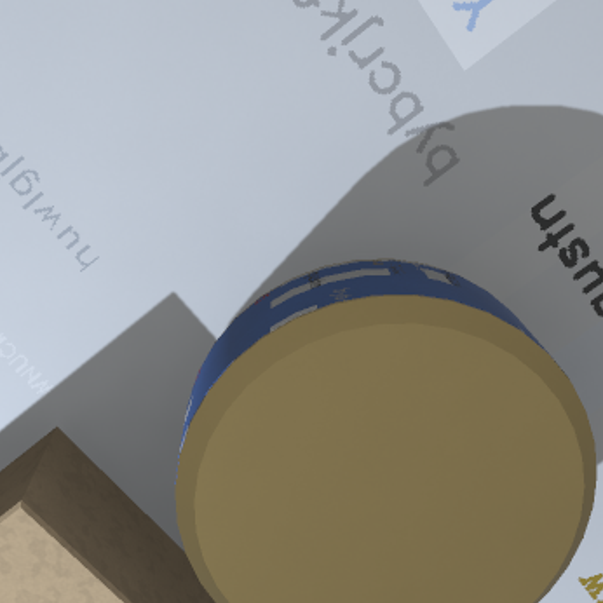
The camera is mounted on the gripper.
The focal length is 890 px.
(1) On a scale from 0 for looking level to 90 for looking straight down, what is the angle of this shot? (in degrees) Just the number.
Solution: 73
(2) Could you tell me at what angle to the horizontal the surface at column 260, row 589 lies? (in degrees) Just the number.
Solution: 0
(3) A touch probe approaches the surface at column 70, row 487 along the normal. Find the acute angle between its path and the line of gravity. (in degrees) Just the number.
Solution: 90
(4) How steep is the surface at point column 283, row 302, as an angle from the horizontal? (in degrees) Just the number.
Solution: 90
